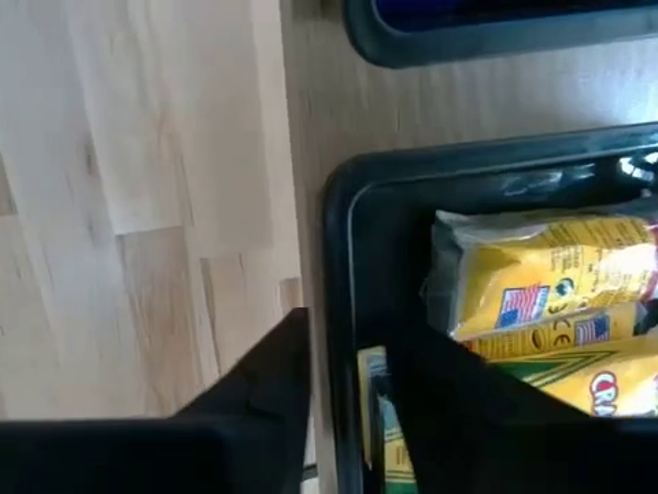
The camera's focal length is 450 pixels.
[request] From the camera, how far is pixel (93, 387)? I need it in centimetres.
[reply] Around 26.4 cm.
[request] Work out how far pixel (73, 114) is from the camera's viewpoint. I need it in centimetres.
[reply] Around 22.1 cm.
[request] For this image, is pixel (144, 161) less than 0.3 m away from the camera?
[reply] Yes.
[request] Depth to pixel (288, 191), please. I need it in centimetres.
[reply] Around 26.8 cm.
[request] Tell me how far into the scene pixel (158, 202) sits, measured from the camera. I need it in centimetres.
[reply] Around 24.7 cm.
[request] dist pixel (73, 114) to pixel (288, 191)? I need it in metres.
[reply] Around 0.121 m.
